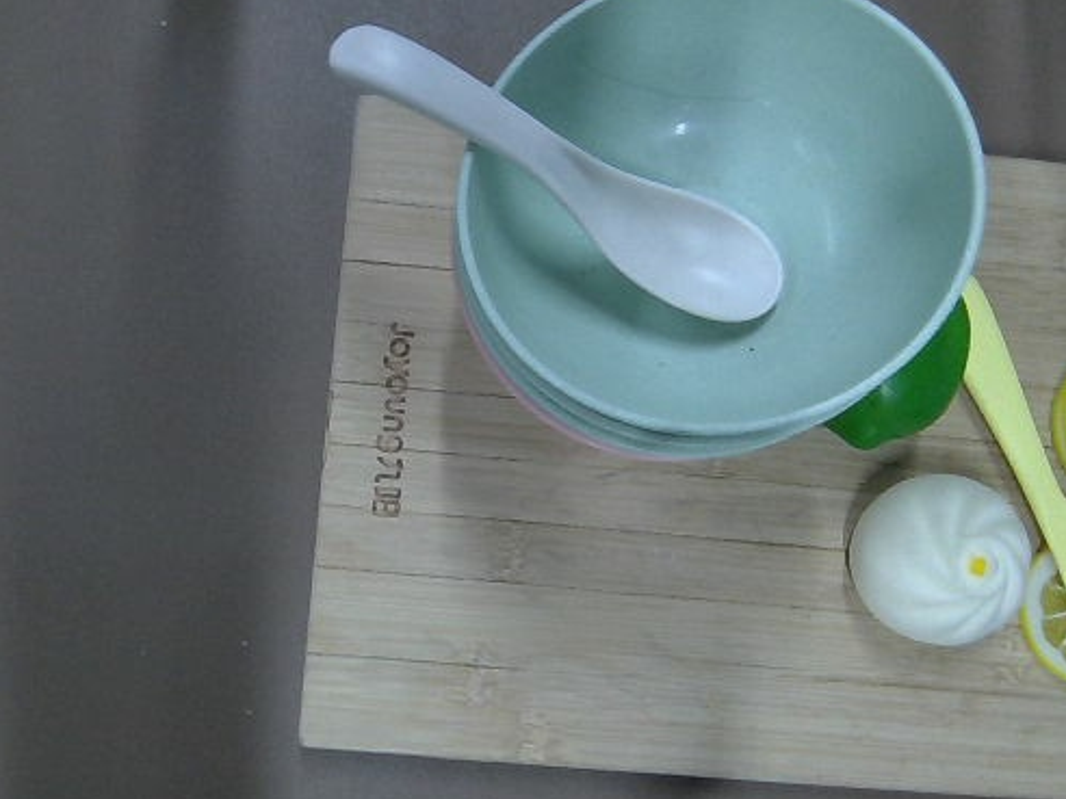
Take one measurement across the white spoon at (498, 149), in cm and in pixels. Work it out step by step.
True size ≈ 15.1 cm
Edge pixels: (329, 60), (775, 296)
Size in the image = √((775 - 329)² + (296 - 60)²) = 505 px
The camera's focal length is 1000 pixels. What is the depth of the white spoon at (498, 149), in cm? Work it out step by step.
Depth = focal length × true size / size in the image = 1000 × 15.1 / 505 = 29.9 cm
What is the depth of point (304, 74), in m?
0.383
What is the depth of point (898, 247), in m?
0.283
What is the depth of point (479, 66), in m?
0.385
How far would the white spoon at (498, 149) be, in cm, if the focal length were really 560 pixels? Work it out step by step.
Depth = focal length × true size / size in the image = 560 × 15.1 / 505 = 16.7 cm
